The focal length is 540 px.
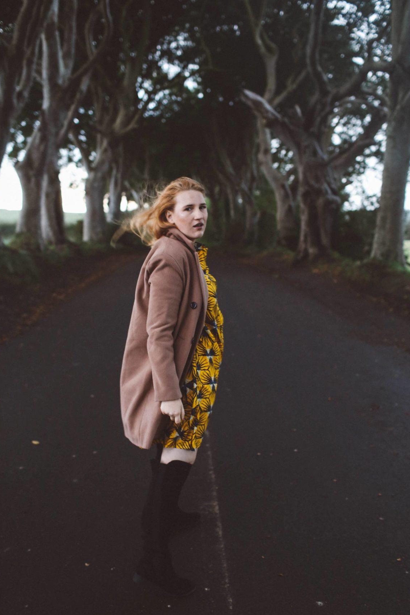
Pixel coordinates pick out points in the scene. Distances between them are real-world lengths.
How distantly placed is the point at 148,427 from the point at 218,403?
2.85 meters

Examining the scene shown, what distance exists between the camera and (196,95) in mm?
28535

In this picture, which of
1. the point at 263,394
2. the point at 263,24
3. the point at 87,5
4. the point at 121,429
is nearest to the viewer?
the point at 121,429

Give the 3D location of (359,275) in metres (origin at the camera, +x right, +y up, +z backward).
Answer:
(3.73, 0.77, -12.99)

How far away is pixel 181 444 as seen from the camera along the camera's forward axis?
8.68 feet

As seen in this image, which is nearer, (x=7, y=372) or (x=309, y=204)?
(x=7, y=372)

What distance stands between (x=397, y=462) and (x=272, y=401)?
1.55m

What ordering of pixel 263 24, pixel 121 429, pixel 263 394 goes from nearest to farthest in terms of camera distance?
pixel 121 429, pixel 263 394, pixel 263 24

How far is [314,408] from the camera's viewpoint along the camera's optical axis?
5.16 m

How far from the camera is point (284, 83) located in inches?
933

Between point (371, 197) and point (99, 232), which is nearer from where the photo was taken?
point (371, 197)

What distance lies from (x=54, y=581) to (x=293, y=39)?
74.8 ft

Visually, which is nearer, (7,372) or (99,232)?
(7,372)

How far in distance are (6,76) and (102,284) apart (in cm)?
550

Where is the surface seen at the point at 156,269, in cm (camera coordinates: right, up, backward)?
(-23, 18, -251)

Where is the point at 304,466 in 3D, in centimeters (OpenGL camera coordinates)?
(73, -117, -394)

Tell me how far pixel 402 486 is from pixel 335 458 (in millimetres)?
556

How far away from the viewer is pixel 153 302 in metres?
2.47

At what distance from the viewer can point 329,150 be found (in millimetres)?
27601

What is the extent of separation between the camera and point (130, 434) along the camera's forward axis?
2693 mm

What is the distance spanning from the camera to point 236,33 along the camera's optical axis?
74.2 ft

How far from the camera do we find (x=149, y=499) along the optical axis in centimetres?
275

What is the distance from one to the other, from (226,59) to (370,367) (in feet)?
66.9
